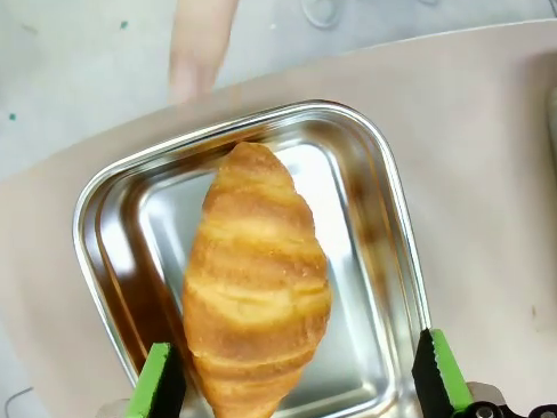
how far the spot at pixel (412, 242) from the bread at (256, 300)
about 6.6 centimeters

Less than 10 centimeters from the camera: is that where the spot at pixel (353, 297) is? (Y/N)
N

